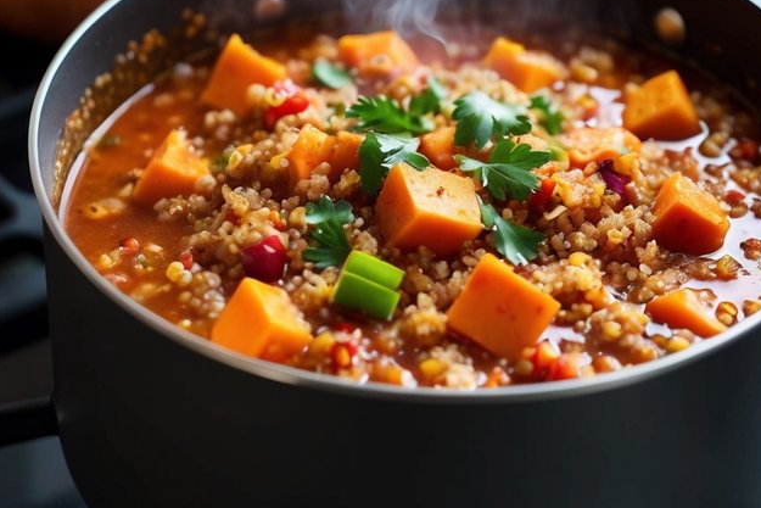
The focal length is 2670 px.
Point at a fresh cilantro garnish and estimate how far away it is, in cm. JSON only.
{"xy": [398, 111], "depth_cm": 64.8}
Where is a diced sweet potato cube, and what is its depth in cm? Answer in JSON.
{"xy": [501, 308], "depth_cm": 60.9}
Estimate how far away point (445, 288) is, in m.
0.619
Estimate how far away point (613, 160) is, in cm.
65.0
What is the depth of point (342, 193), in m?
0.635
